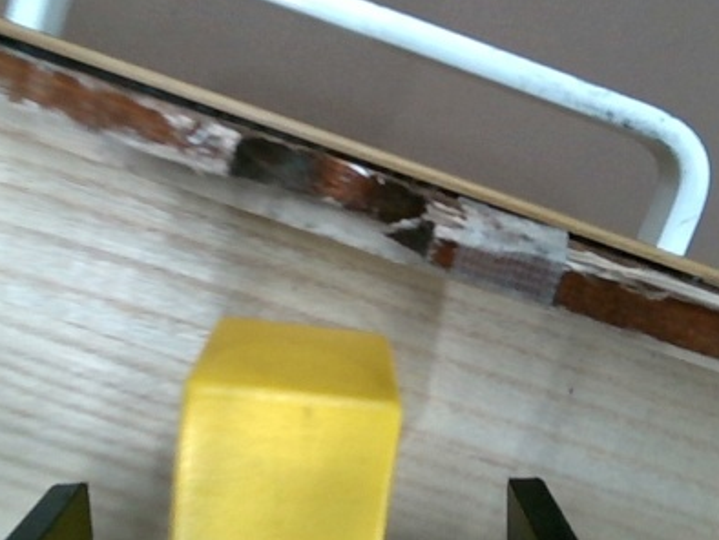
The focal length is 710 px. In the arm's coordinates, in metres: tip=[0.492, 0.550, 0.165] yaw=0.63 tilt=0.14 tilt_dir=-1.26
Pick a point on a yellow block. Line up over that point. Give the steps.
Yellow block: pixel (285, 455)
Where the gripper would land: (301, 493)
Gap right in the picture ~ -0.002 m
Gap up in the picture ~ 0.014 m
Picture right, in the arm's axes = (cos(yaw), sin(yaw)) = (cos(0.63), sin(0.63)) = (0.808, 0.589)
Picture up, in the arm's axes = (-sin(yaw), cos(yaw)) = (-0.589, 0.808)
Move = gap right * picture right + gap up * picture up = -0.002 * (0.808, 0.589) + 0.014 * (-0.589, 0.808) = (-0.010, 0.010) m
Goal = tip + move = (0.492, 0.550) + (-0.010, 0.010) = (0.482, 0.560) m
Length of the move = sqrt((-0.010)**2 + 0.010**2) = 0.014 m
Lined up already (within 0.02 m)? 0.014 < 0.02, so yes
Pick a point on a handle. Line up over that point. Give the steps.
Handle: pixel (362, 22)
Where the gripper would land: (301, 493)
Gap right in the picture ~ 0.015 m
Gap up in the picture ~ 0.105 m
Picture right, in the arm's axes = (cos(yaw), sin(yaw)) = (cos(0.63), sin(0.63)) = (0.808, 0.589)
Picture up, in the arm's axes = (-sin(yaw), cos(yaw)) = (-0.589, 0.808)
Move = gap right * picture right + gap up * picture up = 0.015 * (0.808, 0.589) + 0.105 * (-0.589, 0.808) = (-0.050, 0.094) m
Goal = tip + move = (0.492, 0.550) + (-0.050, 0.094) = (0.442, 0.644) m
Length of the move = sqrt((-0.050)**2 + 0.094**2) = 0.106 m
Lined up already (within 0.02 m)? 0.106 >= 0.02, so no
